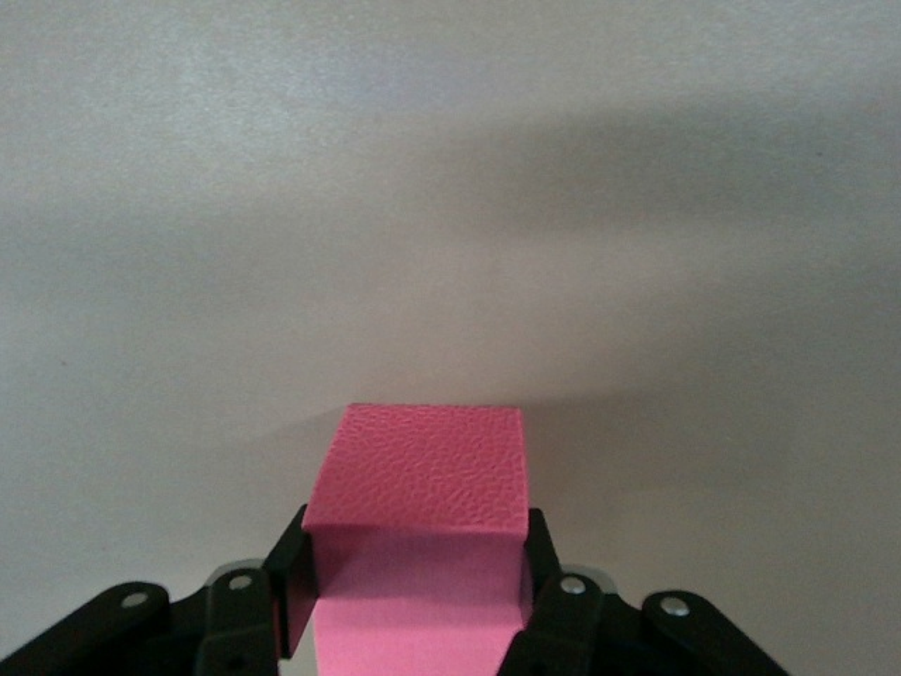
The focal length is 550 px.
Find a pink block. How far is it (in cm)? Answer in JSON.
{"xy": [417, 517], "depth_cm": 13.9}
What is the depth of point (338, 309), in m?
0.18
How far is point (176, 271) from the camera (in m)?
0.17
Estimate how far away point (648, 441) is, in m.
0.19
